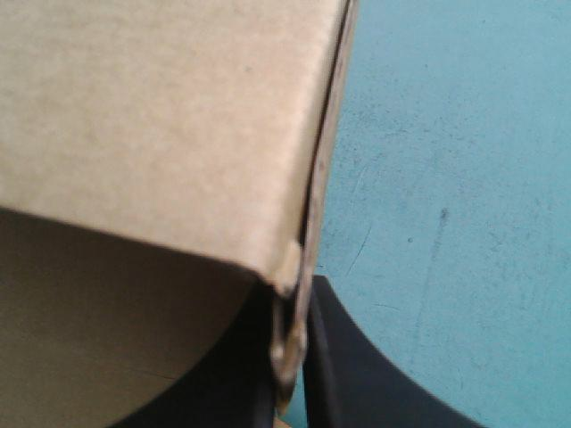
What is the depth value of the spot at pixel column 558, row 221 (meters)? 0.361 m
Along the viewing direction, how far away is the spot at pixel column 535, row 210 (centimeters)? 36.2 cm
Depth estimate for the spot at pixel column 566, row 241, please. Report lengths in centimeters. 35.5 cm
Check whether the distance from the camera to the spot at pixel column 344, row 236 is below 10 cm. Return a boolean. false
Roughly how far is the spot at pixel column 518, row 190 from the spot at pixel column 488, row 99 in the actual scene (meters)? 0.090 m
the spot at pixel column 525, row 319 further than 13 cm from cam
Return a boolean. true
